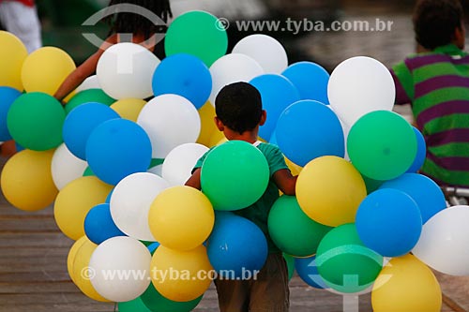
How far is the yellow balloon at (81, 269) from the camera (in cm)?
550.0
